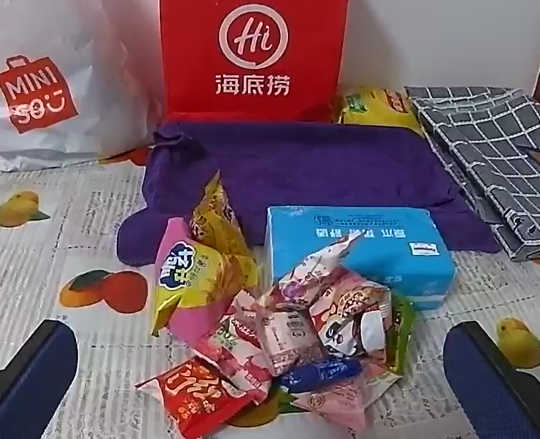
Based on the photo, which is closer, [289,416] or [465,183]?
[289,416]

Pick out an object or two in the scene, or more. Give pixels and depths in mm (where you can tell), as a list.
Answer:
- red bag (253, 28): 500 mm
- snacks (277, 325): 312 mm
- white bag (34, 53): 422 mm
- blue tissue pack (363, 250)

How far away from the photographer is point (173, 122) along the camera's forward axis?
55.9 cm

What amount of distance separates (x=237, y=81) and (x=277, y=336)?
355 mm

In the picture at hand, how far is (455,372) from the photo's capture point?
0.10 m

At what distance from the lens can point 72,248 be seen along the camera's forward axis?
415 mm

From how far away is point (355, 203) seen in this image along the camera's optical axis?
49.2cm

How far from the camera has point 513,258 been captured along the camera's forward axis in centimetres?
43.4

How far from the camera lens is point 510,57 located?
0.69m

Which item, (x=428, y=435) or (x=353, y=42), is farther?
(x=353, y=42)

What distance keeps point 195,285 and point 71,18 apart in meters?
0.33

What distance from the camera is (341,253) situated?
27.6cm

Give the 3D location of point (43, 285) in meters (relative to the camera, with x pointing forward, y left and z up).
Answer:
(0.375, 0.214, -0.064)

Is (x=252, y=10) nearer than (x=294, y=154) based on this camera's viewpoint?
Yes

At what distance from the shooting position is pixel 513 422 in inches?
2.83

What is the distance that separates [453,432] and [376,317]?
0.390 feet

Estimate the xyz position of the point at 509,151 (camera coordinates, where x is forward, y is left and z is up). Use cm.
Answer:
(57.8, -35.5, 9.7)

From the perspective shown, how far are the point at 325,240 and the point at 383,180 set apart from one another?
0.675 ft
